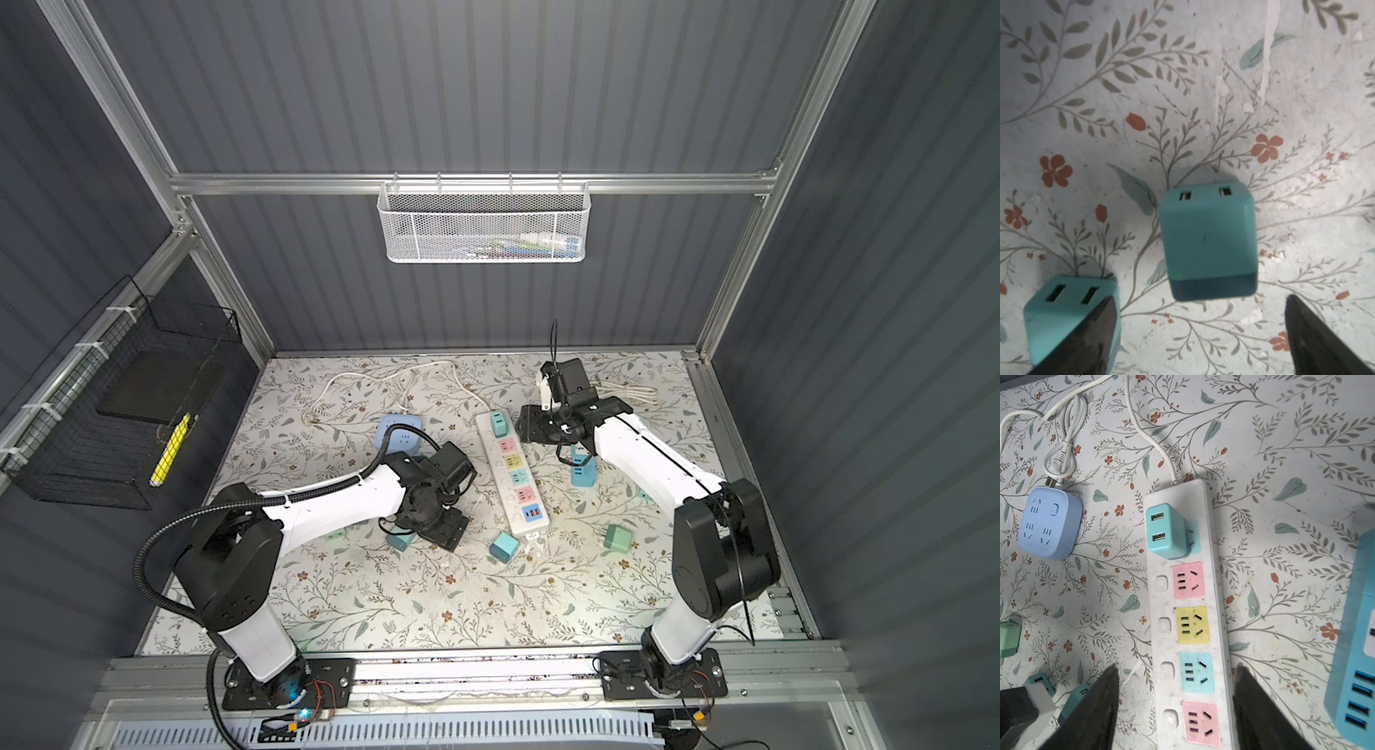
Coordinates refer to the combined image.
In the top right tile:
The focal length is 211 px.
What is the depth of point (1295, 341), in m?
0.084
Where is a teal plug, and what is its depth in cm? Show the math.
Location: (1208, 240)
Edge pixels: (1163, 246), (1256, 237)
Size in pixels = √((1256 − 1163)² + (246 − 237)²) = 93 px
True size ≈ 4.0 cm
Distance = focal length × true size / size in pixels = 211 × 4.0 / 93 = 9.1 cm
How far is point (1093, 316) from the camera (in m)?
0.081
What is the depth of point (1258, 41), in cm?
8.8
